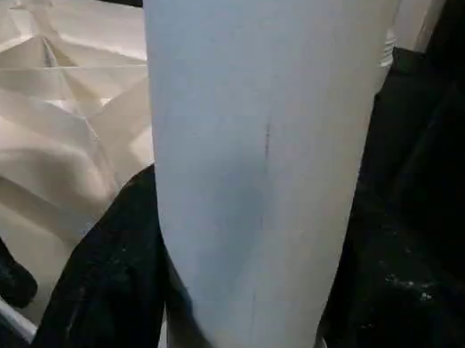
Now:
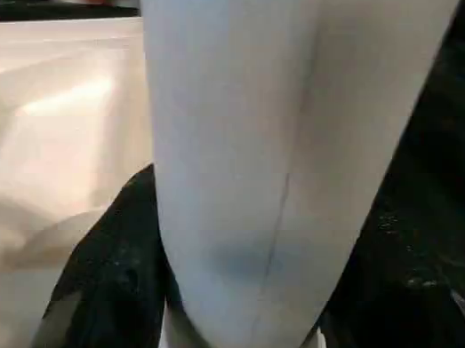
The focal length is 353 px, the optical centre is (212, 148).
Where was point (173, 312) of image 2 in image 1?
on the gripper
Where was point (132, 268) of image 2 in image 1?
on the gripper
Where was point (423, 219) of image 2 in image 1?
out of view
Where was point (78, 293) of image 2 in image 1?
on the gripper
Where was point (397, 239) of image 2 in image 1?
on the gripper
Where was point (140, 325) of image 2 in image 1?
on the gripper
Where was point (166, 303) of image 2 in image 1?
on the gripper
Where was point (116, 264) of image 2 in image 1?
on the gripper
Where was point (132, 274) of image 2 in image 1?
on the gripper
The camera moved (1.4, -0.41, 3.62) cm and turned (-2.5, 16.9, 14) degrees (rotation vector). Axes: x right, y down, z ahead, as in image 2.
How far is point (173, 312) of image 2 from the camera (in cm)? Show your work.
Match in image 1: it moves with the camera, so can't triangulate
Estimated depth ≈ 8.0 cm
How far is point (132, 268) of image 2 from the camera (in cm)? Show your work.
Match in image 1: it moves with the camera, so can't triangulate
Estimated depth ≈ 6.2 cm
